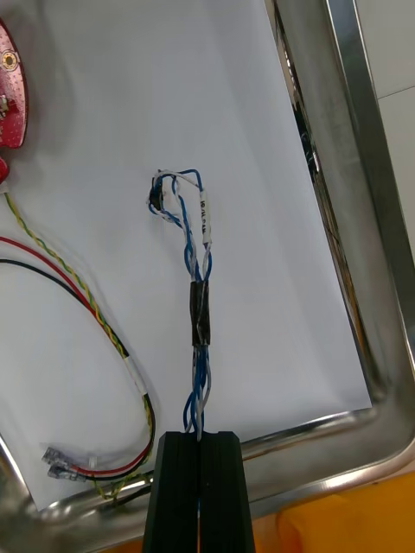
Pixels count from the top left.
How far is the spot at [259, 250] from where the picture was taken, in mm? The spot at [259, 250] is at a depth of 177 millimeters.
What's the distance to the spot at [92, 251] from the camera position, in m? The spot at [92, 251] lies at roughly 0.174 meters from the camera.
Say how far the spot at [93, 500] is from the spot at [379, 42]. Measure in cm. Taking depth into account, the spot at [93, 500] and the spot at [379, 42] are 29.2 centimeters apart.
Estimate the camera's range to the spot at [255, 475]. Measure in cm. The spot at [255, 475] lies at roughly 18.9 centimeters from the camera.
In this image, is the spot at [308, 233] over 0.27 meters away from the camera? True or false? false
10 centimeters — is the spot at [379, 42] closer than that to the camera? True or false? false
